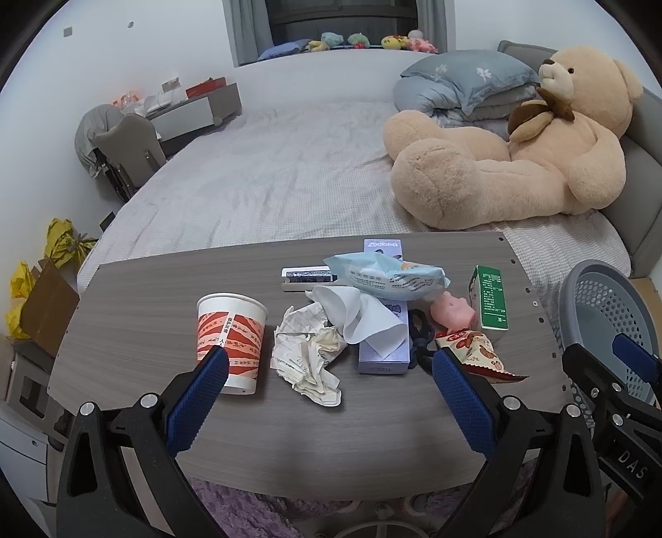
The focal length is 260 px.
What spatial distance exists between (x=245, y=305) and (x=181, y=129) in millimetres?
1524

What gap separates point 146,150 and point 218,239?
3.508 feet

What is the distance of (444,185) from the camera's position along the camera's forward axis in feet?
1.22

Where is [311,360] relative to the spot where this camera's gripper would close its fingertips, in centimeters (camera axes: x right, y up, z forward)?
(-1.7, -3.4, 7.2)

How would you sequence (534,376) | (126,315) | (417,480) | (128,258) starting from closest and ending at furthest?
1. (417,480)
2. (534,376)
3. (126,315)
4. (128,258)

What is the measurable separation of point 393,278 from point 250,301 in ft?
0.41

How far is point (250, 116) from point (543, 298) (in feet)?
5.71

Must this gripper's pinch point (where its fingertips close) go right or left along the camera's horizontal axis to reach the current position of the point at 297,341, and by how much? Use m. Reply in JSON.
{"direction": "left", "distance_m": 0.030}

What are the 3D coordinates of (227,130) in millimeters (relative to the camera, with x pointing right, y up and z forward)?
(-591, 835, 1183)

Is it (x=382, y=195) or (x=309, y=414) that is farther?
(x=382, y=195)

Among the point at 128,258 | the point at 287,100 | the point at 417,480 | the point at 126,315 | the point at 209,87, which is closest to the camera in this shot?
the point at 417,480

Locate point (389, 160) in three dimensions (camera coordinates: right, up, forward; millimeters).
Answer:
(181, 367, 725)

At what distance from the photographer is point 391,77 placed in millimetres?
1218

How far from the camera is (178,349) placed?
0.25 meters

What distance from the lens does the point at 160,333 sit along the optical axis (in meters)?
0.27

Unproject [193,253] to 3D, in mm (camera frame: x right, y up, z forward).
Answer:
(-223, 39, 364)

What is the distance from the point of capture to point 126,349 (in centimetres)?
25.4

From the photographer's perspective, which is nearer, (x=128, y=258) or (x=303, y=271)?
(x=303, y=271)

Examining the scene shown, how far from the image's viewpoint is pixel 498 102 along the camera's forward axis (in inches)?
27.92

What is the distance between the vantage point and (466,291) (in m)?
0.27

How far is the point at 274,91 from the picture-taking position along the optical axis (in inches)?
52.34

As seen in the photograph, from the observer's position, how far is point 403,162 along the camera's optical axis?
399mm

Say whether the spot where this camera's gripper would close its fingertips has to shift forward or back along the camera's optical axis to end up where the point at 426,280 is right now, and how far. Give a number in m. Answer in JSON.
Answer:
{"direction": "forward", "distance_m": 0.065}

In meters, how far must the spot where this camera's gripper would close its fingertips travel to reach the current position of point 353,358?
0.12

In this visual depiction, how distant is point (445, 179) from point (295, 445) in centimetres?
41.8

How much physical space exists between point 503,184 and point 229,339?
56.6 centimetres
